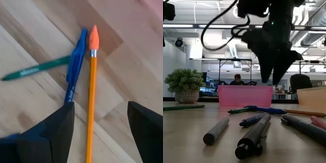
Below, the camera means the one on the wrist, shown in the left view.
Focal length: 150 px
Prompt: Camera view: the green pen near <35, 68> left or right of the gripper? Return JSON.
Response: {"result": "left"}

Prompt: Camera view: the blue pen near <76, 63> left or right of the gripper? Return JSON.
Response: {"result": "left"}

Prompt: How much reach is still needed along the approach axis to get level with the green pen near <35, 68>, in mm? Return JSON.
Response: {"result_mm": 69}

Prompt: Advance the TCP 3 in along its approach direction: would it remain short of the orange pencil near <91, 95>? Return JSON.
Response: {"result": false}

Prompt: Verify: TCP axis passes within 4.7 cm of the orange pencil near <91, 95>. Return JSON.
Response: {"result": true}

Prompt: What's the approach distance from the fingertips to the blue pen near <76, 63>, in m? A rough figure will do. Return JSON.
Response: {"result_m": 0.07}

